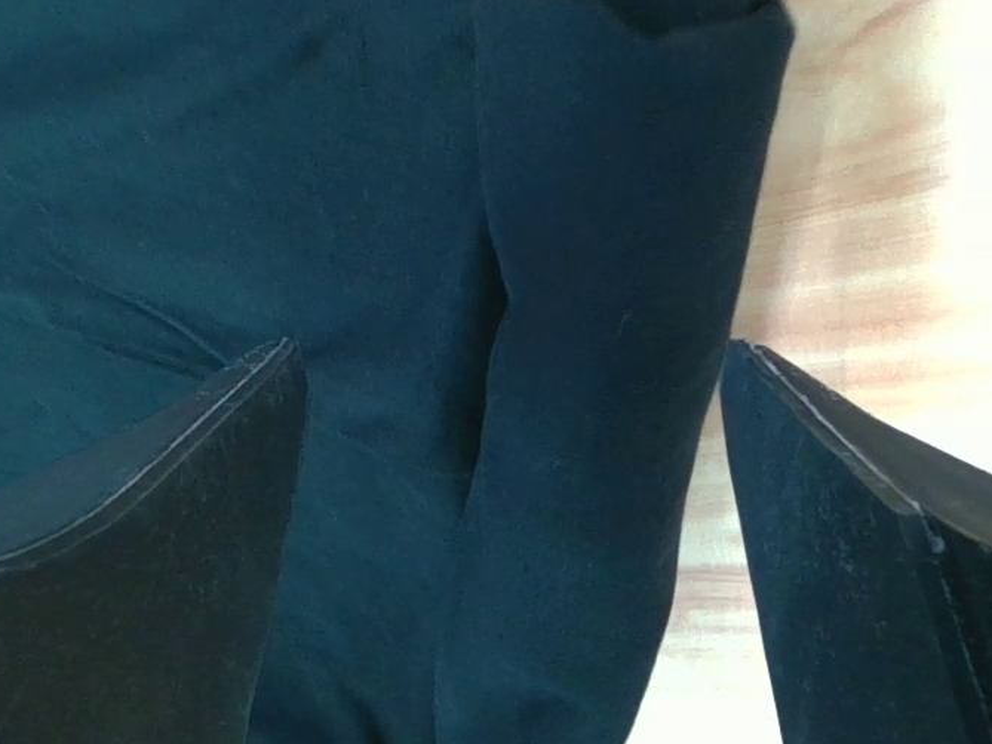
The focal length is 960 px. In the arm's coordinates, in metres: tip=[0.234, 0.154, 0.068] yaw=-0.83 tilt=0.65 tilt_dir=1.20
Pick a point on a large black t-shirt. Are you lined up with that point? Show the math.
Large black t-shirt: at (28, 144)
Spot straight below the gripper: (566, 299)
Offset right in the picture ≈ -0.135 m
Offset up in the picture ≈ 0.020 m
Picture right, in the arm's axes = (cos(yaw), sin(yaw)) = (cos(-0.83), sin(-0.83)) = (0.675, -0.738)
Picture up, in the arm's axes = (-sin(yaw), cos(yaw)) = (0.738, 0.675)
Move = offset right * picture right + offset up * picture up = -0.135 * (0.675, -0.738) + 0.020 * (0.738, 0.675) = (-0.076, 0.113) m
Goal = tip + move = (0.234, 0.154) + (-0.076, 0.113) = (0.158, 0.267) m
Length of the move = sqrt((-0.076)^2 + 0.113^2) = 0.136 m
Lined up (within 0.02 m)? 0.136 >= 0.02, so no
